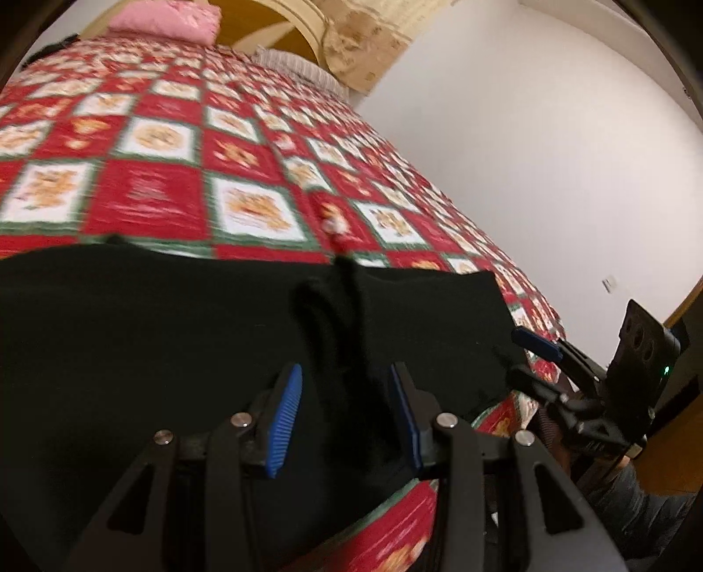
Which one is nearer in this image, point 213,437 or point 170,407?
point 213,437

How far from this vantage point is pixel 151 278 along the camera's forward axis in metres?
0.102

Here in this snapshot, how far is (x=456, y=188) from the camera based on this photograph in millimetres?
1577

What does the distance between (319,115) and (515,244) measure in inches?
52.80

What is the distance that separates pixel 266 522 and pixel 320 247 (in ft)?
0.669

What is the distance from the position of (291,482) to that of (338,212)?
25.3cm

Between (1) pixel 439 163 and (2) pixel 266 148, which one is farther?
(1) pixel 439 163

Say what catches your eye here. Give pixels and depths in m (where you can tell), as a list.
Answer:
- white wall [548,154]: 1.094 m
- striped pillow [298,66]
- pink pillow [167,19]

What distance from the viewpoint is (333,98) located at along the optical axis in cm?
115.5

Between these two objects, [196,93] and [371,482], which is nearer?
[371,482]

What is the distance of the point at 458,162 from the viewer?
1533mm

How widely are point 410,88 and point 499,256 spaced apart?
1.901 meters

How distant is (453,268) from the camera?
312mm

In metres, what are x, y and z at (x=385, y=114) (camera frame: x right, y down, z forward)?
(0.352, -1.530, 1.814)

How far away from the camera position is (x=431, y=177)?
5.557 feet

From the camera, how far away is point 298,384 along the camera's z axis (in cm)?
11.1

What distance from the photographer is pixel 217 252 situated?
0.528 ft

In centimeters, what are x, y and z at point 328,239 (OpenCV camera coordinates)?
(-1.3, -5.7, 24.6)
